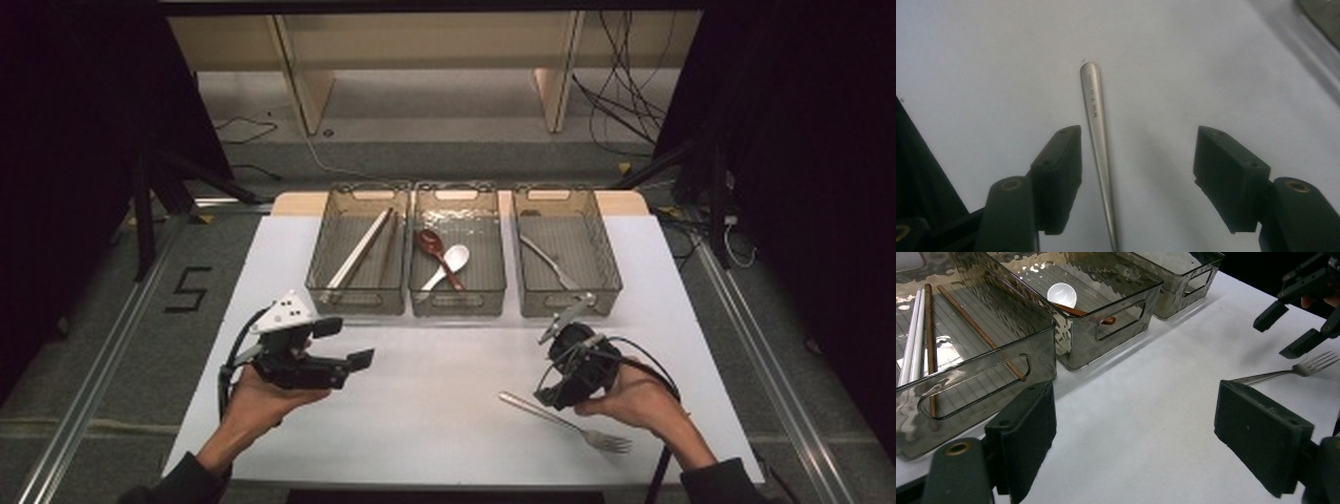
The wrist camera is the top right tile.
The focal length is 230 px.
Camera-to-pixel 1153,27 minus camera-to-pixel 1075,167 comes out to 6.5 cm.
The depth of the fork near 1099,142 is 15.3 cm.
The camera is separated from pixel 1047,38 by 16.3 cm.
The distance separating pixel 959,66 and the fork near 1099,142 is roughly 11.7 cm.
